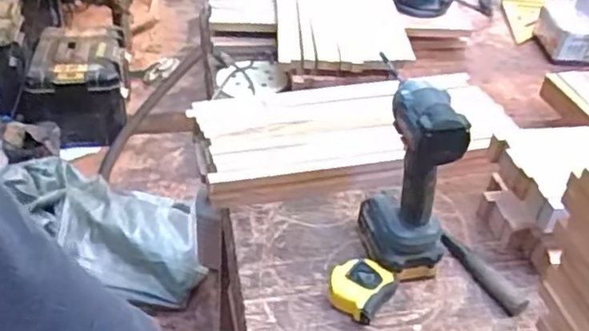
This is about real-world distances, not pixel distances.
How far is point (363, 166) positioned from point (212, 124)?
23.4 cm

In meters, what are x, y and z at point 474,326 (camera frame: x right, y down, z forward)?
(0.215, 0.192, 0.751)

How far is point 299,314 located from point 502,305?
0.254 metres

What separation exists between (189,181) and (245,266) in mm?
1511

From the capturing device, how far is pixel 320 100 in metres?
0.997

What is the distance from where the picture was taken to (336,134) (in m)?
0.936

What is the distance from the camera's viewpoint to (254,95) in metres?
1.083

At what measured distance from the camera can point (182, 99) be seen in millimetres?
2844

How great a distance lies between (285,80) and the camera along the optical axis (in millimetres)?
1098

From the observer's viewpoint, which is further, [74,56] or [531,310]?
[74,56]

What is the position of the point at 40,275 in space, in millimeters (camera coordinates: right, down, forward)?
(-109, 47, 271)

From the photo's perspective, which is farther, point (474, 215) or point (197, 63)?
point (197, 63)

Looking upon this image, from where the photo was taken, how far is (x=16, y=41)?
2.500 metres

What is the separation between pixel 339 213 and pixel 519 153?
304 millimetres

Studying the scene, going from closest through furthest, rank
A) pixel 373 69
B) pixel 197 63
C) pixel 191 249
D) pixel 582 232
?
pixel 582 232, pixel 373 69, pixel 191 249, pixel 197 63

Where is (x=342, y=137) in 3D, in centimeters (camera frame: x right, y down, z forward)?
(7.2, -4.2, 93.2)

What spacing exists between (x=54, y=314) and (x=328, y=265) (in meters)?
0.560

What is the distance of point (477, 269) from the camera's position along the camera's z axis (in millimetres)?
806

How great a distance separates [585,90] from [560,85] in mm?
41

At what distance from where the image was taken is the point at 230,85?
3.701 ft

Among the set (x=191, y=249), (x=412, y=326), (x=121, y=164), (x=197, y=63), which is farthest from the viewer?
(x=197, y=63)

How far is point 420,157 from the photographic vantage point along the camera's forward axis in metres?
0.680

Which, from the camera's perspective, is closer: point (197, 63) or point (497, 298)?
point (497, 298)
